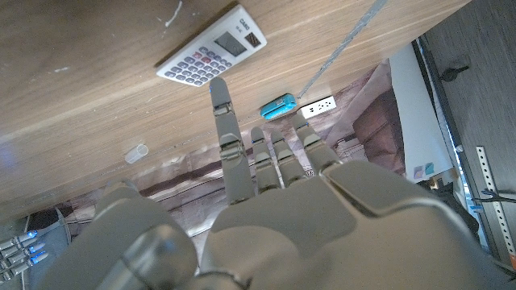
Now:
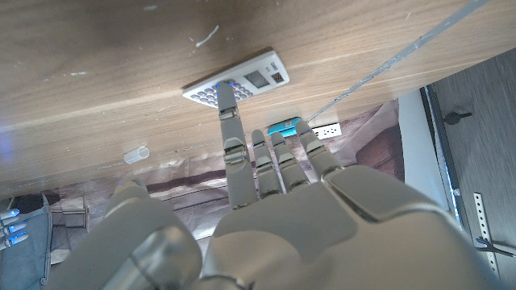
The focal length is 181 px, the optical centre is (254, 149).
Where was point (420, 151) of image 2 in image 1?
[419, 113]
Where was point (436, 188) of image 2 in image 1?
[438, 148]
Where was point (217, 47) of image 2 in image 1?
[186, 25]
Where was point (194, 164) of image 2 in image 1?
[196, 158]
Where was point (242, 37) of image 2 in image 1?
[208, 10]
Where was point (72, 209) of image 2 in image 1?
[86, 217]
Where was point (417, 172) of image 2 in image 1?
[417, 134]
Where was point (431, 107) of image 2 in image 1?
[427, 66]
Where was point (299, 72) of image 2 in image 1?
[275, 41]
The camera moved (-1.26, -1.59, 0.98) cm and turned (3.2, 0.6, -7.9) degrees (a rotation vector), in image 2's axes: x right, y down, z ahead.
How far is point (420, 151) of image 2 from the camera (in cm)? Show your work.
In image 1: (419, 113)
Lens distortion: small
Corrected for the turn = (419, 113) rotated by (-3.2, -0.6, 7.9) degrees = (417, 146)
Disparity in y = 146 - 151 = -5 px, too small to triangulate
Estimated depth ≈ 150.1 cm
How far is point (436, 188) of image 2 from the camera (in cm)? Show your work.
In image 1: (438, 148)
Lens distortion: small
Corrected for the turn = (438, 148) rotated by (-3.2, -0.6, 7.9) degrees = (433, 183)
Disparity in y = 183 - 188 = -5 px, too small to triangulate
Estimated depth ≈ 148.7 cm
